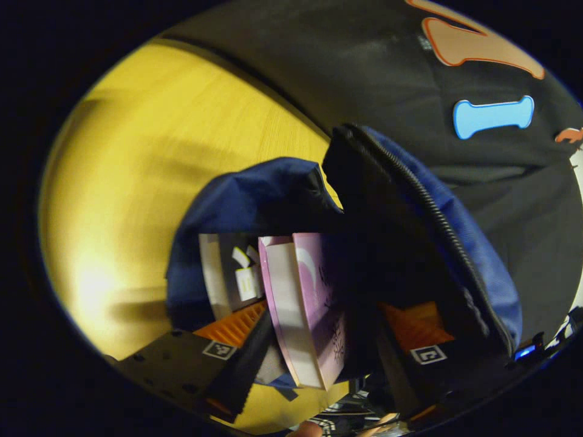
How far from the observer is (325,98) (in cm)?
22.9

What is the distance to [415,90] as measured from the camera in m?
0.22

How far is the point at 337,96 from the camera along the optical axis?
22.3 centimetres

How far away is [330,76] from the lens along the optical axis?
0.19 m

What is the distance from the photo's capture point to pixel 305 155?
249 mm

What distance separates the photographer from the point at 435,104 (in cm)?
24.0

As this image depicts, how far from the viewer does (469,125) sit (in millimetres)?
252

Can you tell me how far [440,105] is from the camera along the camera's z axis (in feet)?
0.78
